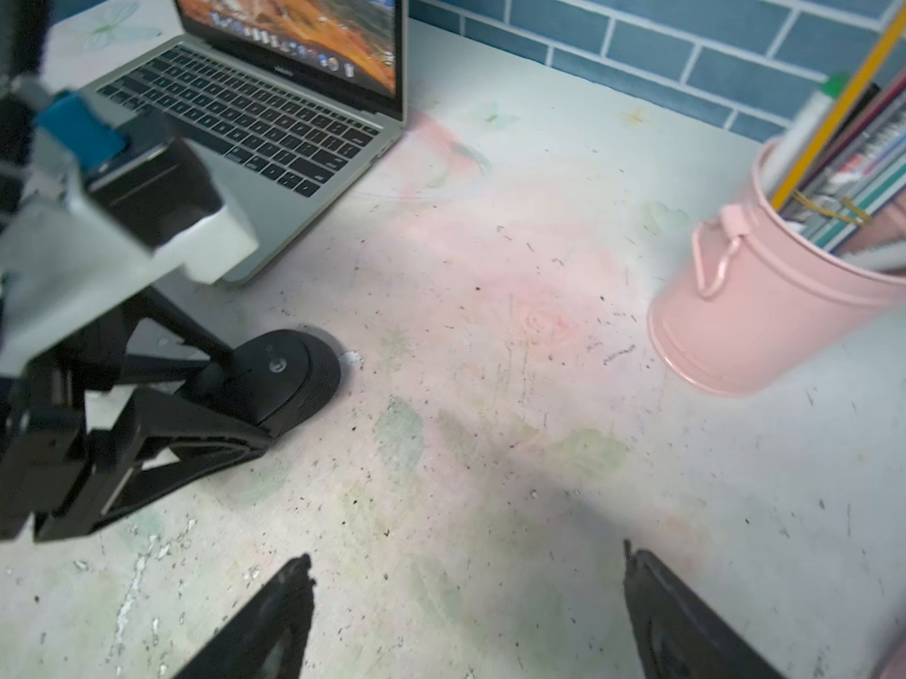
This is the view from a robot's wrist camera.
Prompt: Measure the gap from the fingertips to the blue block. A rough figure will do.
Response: 16 centimetres

